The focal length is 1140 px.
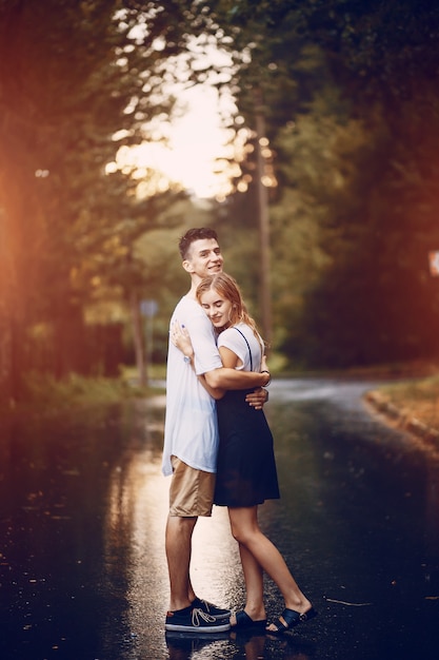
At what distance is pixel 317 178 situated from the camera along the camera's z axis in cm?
4150

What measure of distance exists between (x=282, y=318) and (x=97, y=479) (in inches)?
1388

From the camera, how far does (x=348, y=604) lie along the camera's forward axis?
6.66 metres

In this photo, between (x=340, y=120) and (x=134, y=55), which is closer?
(x=134, y=55)

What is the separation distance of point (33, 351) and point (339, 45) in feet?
50.5

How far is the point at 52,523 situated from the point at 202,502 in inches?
142

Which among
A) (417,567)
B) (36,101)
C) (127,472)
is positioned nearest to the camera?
(417,567)

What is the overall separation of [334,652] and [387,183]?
1004 inches

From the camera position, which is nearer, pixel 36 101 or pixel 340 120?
pixel 36 101

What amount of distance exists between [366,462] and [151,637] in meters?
7.73

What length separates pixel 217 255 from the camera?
6.34 metres

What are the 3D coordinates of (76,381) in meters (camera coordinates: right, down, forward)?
(-3.63, 1.30, 28.84)

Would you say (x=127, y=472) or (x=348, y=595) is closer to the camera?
(x=348, y=595)

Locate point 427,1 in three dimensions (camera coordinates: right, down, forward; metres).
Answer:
(2.40, -3.77, 13.09)

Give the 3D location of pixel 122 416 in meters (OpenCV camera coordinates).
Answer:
(-1.78, 1.60, 20.89)

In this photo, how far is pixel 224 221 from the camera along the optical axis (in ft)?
229

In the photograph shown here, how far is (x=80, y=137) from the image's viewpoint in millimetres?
23453

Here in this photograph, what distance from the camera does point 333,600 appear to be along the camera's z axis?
6.76 m

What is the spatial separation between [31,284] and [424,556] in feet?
55.2

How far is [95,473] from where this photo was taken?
12.4 metres

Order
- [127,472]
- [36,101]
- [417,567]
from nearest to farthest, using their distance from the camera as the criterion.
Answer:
[417,567]
[127,472]
[36,101]

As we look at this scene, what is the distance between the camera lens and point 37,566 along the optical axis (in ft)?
25.3

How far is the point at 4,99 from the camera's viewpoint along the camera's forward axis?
20.9 metres
